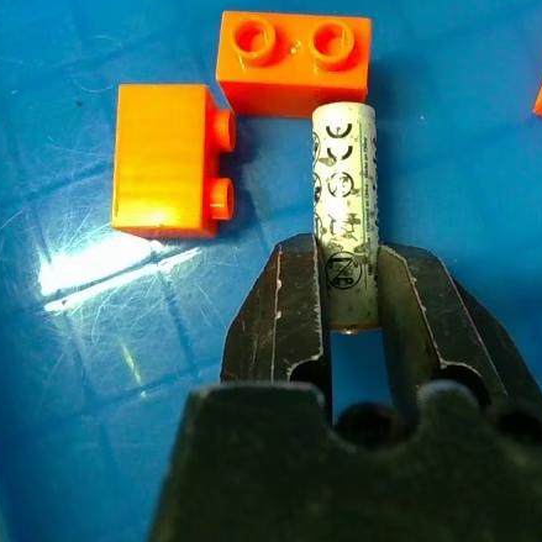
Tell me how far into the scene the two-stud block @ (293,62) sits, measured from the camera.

The depth is 3.8 in.

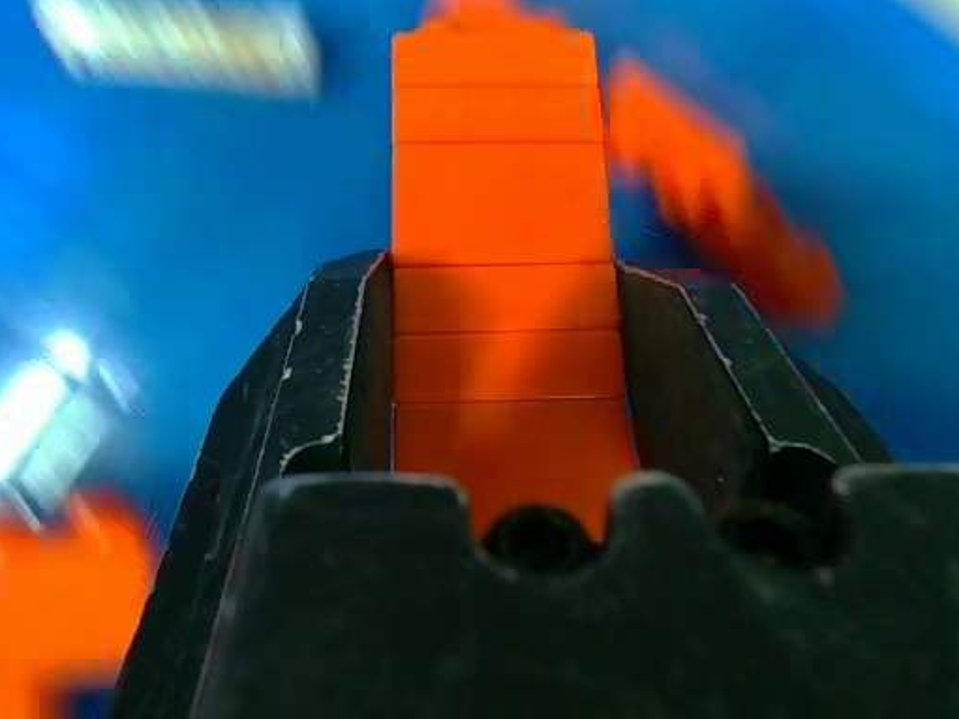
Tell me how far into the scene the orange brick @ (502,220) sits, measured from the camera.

The depth is 4.2 in.

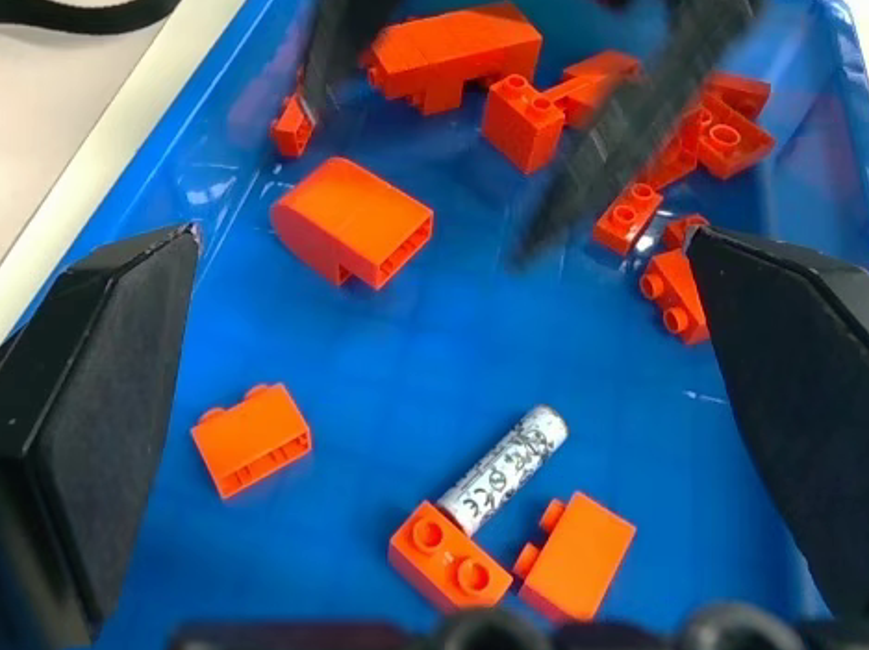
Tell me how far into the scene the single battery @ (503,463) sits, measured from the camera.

The depth is 7.9 in.

